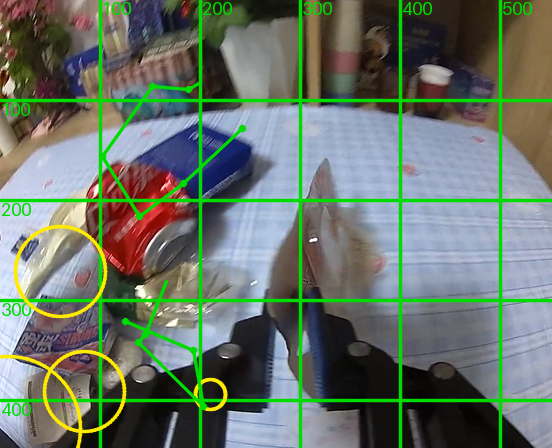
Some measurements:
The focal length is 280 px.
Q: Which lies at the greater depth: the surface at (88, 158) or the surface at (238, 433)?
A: That's the surface at (88, 158).
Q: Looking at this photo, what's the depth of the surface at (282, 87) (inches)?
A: It's 19.1 inches away.
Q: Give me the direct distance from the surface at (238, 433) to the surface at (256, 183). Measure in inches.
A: The distance is about 10.1 inches.
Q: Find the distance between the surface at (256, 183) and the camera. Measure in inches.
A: Depth: 12.7 inches.
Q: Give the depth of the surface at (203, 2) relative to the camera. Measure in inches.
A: About 13.3 inches from the camera.
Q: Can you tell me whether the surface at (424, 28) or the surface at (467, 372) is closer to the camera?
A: The surface at (467, 372) is closer.
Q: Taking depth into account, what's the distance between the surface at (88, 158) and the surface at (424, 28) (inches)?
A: 32.9 inches
